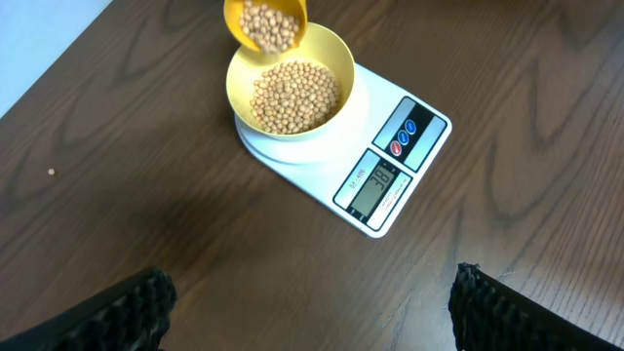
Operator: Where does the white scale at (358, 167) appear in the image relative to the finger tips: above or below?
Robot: In the image, the white scale at (358, 167) is above the finger tips.
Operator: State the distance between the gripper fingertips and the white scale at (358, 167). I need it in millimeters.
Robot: 232 mm away.
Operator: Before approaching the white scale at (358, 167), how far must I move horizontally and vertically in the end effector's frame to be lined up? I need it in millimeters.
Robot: You'd move 44 mm to the right and 60 mm down.
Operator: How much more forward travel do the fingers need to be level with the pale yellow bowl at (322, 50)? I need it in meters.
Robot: Approximately 0.269 m.
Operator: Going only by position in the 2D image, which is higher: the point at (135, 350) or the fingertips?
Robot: The fingertips are higher in the 2D image.
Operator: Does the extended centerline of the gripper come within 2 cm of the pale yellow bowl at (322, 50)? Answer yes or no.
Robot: no
